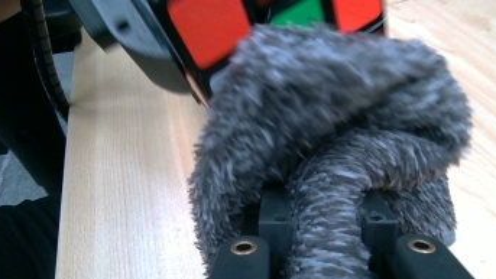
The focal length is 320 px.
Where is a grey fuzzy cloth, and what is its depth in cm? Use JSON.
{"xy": [339, 120], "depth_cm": 8.4}
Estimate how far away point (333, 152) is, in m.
0.085
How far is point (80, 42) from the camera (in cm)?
32.7
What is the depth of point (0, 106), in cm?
37.9
